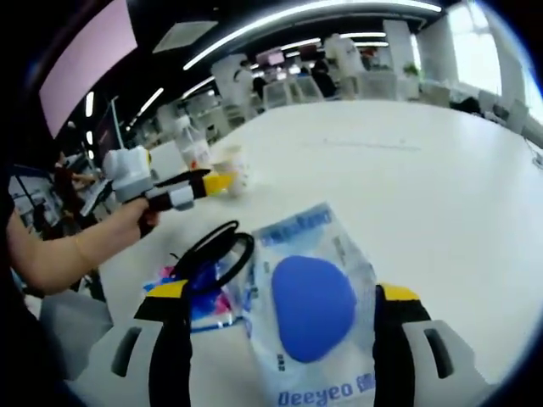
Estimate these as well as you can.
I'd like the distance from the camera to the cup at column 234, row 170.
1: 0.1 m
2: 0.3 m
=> 2
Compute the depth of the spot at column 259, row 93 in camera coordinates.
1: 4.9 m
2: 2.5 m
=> 2
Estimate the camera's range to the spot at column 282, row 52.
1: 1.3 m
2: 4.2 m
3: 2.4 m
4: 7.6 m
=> 3
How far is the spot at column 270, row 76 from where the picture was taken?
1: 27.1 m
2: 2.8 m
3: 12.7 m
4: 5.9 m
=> 2
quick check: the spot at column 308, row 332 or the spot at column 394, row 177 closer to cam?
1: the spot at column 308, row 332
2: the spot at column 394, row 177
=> 1
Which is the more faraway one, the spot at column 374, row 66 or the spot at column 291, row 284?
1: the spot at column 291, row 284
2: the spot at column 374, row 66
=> 2
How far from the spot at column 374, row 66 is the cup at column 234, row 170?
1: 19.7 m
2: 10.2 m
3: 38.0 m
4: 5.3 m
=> 4
